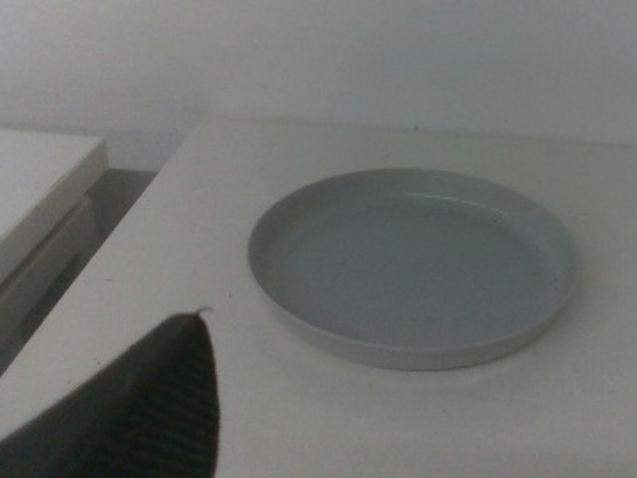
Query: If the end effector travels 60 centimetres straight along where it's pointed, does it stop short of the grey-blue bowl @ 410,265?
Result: no
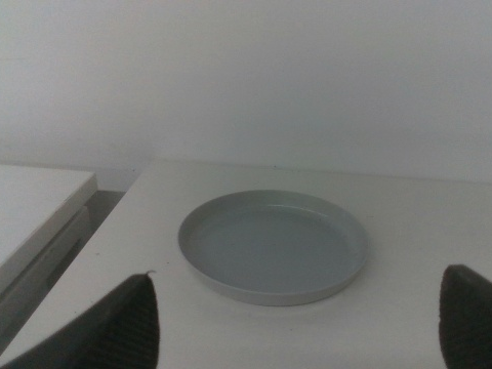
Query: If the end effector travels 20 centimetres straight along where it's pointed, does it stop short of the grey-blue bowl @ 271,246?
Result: yes
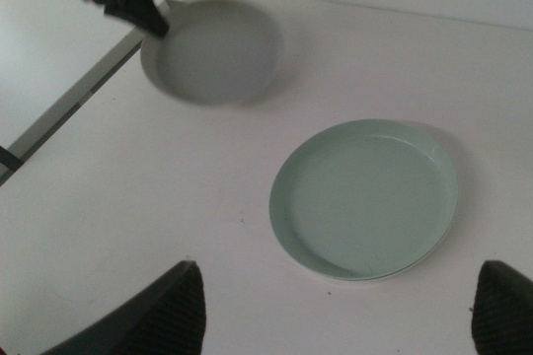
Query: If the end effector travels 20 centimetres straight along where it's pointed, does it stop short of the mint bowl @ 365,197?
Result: yes
